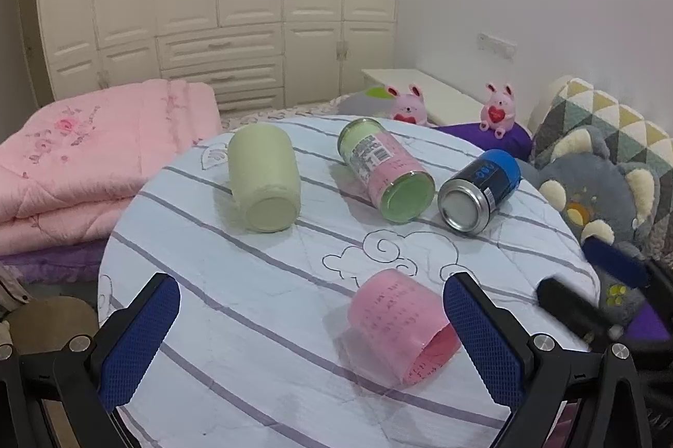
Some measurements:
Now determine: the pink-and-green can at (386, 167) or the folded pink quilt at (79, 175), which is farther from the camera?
folded pink quilt
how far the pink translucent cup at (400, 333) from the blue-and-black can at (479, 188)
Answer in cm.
17.9
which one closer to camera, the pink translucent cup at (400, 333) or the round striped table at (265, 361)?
pink translucent cup
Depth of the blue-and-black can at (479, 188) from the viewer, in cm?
28.3
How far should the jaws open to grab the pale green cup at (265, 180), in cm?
7.1
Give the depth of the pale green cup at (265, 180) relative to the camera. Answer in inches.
11.7
